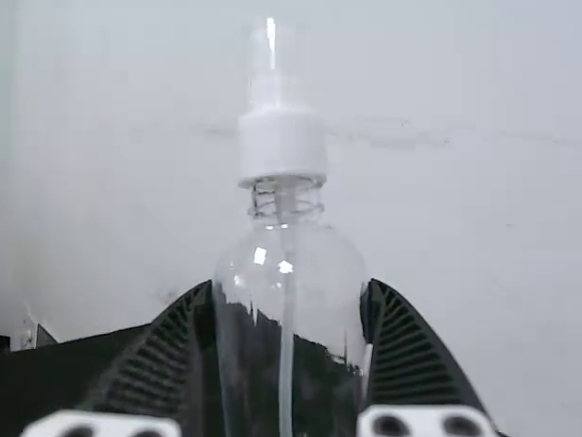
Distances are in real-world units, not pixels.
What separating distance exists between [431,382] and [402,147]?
33.0 centimetres

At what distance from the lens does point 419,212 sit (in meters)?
0.386

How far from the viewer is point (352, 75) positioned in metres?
0.427

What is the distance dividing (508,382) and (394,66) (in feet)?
0.960

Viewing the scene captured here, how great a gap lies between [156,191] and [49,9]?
17.80 inches

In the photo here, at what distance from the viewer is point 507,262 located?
35.1 centimetres

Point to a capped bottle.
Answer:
(287, 278)

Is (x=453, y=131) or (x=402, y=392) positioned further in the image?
(x=453, y=131)

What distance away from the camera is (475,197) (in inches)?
14.21

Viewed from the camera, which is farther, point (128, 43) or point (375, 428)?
point (128, 43)

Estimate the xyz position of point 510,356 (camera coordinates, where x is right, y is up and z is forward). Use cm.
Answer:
(17.9, -11.2, 35.1)

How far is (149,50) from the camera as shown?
0.615 metres

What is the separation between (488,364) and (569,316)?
7.3cm

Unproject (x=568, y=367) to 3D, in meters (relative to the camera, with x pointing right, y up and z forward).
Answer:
(0.214, -0.115, 0.331)

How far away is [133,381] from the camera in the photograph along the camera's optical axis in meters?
0.093

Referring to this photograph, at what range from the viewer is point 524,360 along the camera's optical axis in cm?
34.5

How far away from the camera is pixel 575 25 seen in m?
0.335
